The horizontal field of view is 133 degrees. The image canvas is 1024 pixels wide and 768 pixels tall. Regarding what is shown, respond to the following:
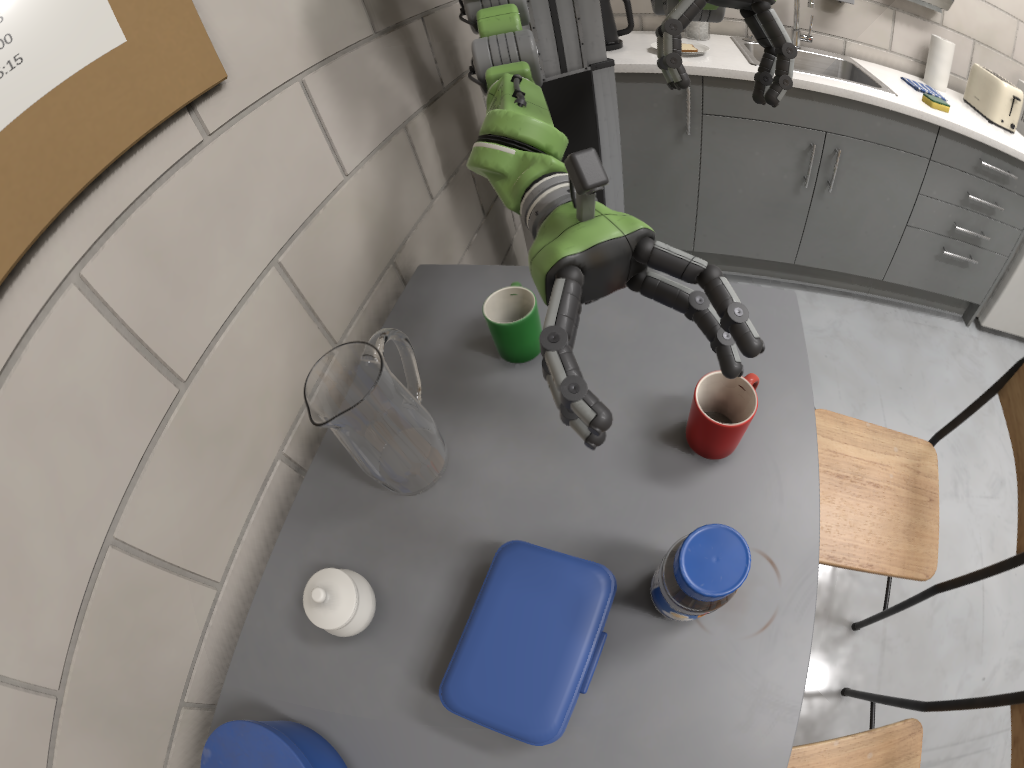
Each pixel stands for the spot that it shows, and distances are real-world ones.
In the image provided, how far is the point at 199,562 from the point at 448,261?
857 millimetres

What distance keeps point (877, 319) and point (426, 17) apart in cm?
194.4

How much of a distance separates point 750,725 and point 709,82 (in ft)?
4.957

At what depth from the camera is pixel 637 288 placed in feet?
1.048

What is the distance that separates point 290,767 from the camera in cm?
31.1

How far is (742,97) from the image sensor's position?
3.361ft

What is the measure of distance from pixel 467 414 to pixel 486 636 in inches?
13.09

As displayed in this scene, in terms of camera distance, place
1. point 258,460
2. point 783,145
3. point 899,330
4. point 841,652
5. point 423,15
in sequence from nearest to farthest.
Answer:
1. point 258,460
2. point 423,15
3. point 841,652
4. point 783,145
5. point 899,330

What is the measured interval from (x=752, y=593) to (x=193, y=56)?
3.019 feet

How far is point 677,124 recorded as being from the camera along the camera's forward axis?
118.5 cm

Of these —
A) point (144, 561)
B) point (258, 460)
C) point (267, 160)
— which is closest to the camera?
point (144, 561)

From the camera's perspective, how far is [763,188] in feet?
4.121

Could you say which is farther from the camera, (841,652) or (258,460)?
(841,652)

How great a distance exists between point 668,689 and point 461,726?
9.40 inches

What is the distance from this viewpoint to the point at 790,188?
3.973 feet

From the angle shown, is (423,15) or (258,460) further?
(423,15)

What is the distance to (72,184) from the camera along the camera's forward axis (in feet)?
0.788

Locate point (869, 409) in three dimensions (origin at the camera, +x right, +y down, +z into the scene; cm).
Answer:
(127.5, 9.1, 120.4)

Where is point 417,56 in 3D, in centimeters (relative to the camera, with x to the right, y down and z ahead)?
(-20.6, -71.6, 76.0)

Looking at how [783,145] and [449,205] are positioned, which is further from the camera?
[783,145]

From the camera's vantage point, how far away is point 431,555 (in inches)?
20.98

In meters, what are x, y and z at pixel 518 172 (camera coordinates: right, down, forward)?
(0.005, -0.173, 0.332)

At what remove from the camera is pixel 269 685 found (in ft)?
1.468
